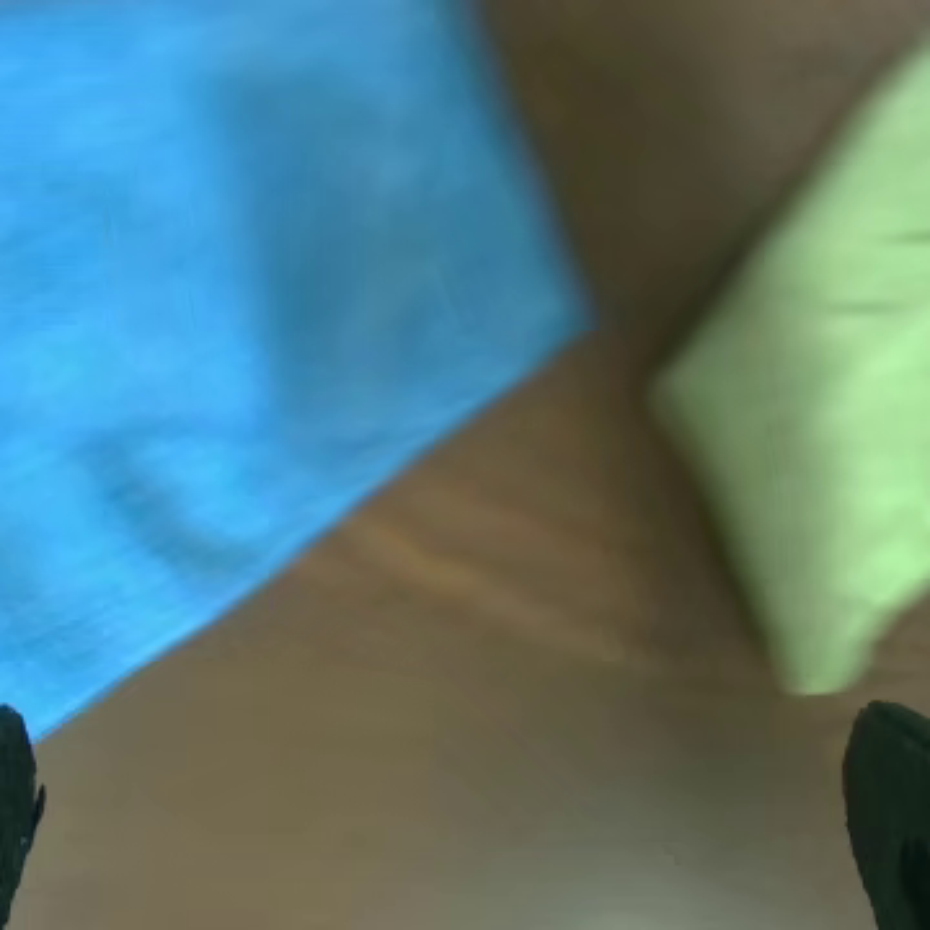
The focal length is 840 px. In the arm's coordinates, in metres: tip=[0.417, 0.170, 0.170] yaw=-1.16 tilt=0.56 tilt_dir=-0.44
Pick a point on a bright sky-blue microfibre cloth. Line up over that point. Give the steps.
Bright sky-blue microfibre cloth: at (81, 267)
Going straight down, the gripper lands at: (178, 537)
Gap right in the picture ≈ -0.027 m
Gap up in the picture ≈ 0.079 m
Picture right, in the arm's axes = (cos(yaw), sin(yaw)) = (cos(-1.16), sin(-1.16)) = (0.399, -0.917)
Picture up, in the arm's axes = (-sin(yaw), cos(yaw)) = (0.917, 0.399)
Move = gap right × picture right + gap up × picture up = -0.027 × (0.399, -0.917) + 0.079 × (0.917, 0.399) = (0.062, 0.056) m
Goal = tip + move = (0.417, 0.170) + (0.062, 0.056) = (0.479, 0.226) m
Distance to move = √(0.062² + 0.056²) = 0.084 m
Lined up already (within 0.02 m)? 0.084 ≥ 0.02, so no
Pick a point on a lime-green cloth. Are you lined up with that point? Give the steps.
Lime-green cloth: at (833, 388)
Going straight down, the gripper lands at: (178, 537)
Gap right in the picture ≈ 0.263 m
Gap up in the picture ≈ 0.048 m
Picture right, in the arm's axes = (cos(yaw), sin(yaw)) = (cos(-1.16), sin(-1.16)) = (0.399, -0.917)
Picture up, in the arm's axes = (-sin(yaw), cos(yaw)) = (0.917, 0.399)
Move = gap right × picture right + gap up × picture up = 0.263 × (0.399, -0.917) + 0.048 × (0.917, 0.399) = (0.149, -0.222) m
Goal = tip + move = (0.417, 0.170) + (0.149, -0.222) = (0.566, -0.052) m
Distance to move = √(0.149² + (-0.222)²) = 0.267 m
Lined up (within 0.02 m)? 0.267 ≥ 0.02, so no
